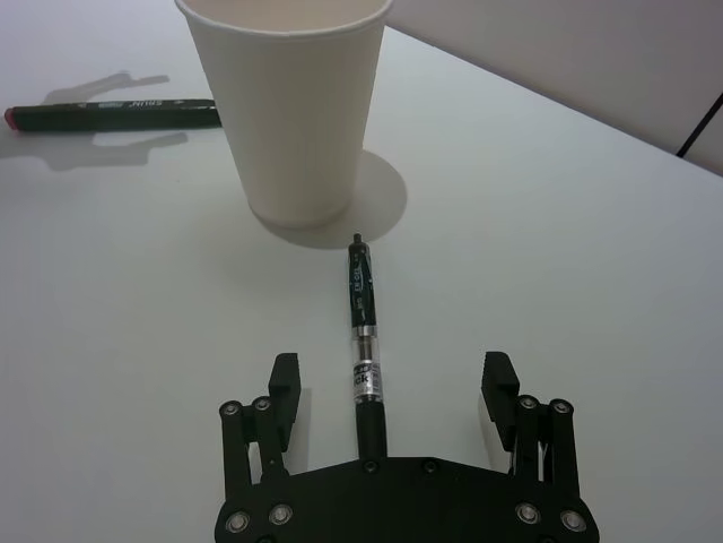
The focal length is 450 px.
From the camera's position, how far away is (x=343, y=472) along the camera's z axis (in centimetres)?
11.4

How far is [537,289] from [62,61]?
0.394 meters

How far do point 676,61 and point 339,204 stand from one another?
251mm

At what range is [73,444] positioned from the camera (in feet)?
0.576

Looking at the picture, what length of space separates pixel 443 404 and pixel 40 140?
0.300m

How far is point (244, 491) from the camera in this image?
10.9 centimetres

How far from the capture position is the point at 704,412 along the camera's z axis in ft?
0.672

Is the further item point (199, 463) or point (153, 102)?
point (153, 102)

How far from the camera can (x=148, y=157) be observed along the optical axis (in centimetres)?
28.5

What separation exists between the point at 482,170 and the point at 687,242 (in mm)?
133

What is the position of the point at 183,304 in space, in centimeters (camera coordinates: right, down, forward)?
(-8.9, 1.7, 21.9)

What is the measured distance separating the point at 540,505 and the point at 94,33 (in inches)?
18.63

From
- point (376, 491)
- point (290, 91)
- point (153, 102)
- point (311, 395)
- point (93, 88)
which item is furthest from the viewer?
point (93, 88)

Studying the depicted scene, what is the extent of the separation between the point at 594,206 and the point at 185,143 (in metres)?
0.273

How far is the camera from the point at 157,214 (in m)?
0.255

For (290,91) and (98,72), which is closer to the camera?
(290,91)

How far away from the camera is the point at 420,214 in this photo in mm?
270

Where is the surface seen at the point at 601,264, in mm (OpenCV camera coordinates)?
(137, -4, 255)

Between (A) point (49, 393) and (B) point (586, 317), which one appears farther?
(B) point (586, 317)

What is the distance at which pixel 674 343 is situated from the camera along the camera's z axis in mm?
226

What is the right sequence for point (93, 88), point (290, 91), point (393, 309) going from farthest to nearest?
1. point (93, 88)
2. point (393, 309)
3. point (290, 91)

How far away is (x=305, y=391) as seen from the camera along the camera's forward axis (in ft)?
0.647

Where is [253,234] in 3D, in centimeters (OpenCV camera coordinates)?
(-6.2, -2.1, 25.2)
